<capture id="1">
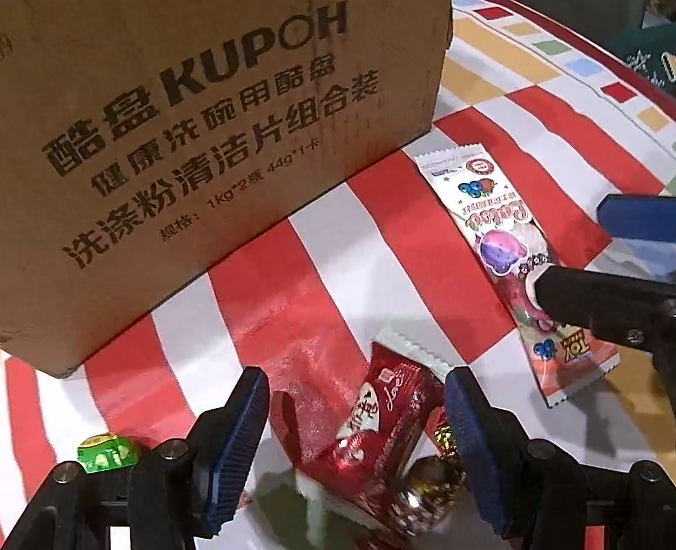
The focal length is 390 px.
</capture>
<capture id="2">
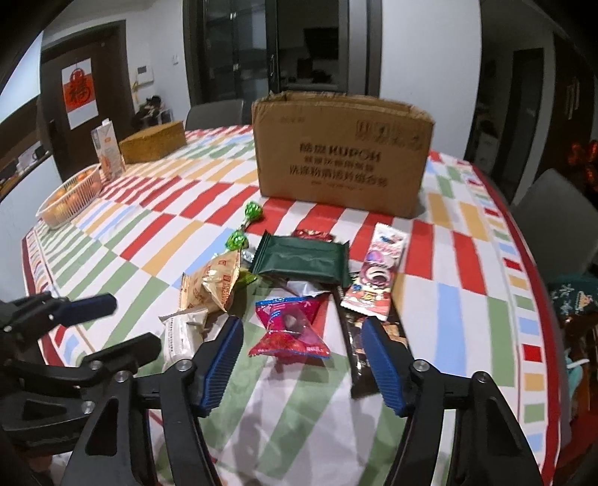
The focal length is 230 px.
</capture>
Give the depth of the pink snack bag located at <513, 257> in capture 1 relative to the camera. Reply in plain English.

Approximately 6 inches.

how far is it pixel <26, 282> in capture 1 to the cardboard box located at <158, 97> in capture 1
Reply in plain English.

Roughly 3 inches.

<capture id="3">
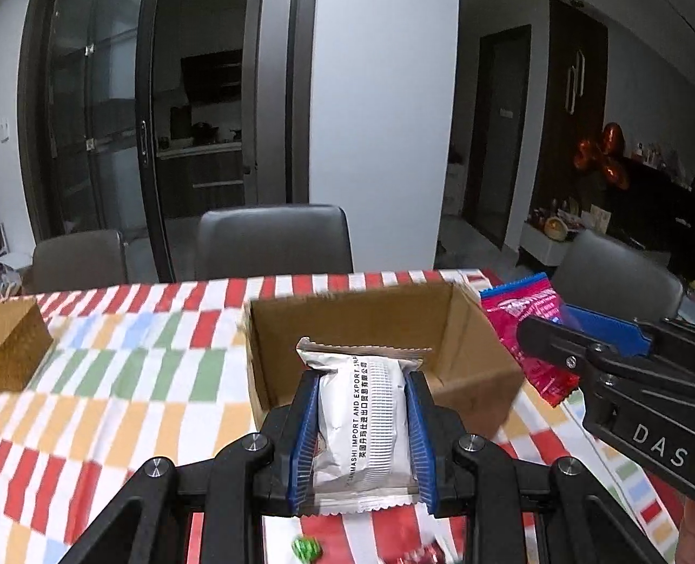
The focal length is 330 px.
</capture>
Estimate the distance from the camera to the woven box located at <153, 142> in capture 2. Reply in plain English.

I'd say 21 inches.

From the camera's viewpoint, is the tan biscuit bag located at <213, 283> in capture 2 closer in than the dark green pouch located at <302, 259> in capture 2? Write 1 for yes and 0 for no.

1

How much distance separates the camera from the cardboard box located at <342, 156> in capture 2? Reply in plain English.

Looks like 11 inches.

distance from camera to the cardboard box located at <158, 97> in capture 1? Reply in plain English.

That's 4 inches.

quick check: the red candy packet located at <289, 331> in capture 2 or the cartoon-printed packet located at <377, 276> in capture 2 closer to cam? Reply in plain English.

It looks like the red candy packet is nearer.

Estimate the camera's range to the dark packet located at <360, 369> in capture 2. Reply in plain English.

Estimated at 6 inches.

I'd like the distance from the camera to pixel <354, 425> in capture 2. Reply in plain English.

Roughly 5 inches from the viewpoint.

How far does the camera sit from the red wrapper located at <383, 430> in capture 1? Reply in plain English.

Around 4 inches.

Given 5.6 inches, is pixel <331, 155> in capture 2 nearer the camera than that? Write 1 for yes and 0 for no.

0

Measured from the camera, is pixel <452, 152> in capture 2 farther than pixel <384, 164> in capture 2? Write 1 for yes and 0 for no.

1

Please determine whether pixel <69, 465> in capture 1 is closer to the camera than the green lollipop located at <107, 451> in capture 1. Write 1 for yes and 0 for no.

1

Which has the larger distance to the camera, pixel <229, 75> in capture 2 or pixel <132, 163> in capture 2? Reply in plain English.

That would be pixel <229, 75> in capture 2.

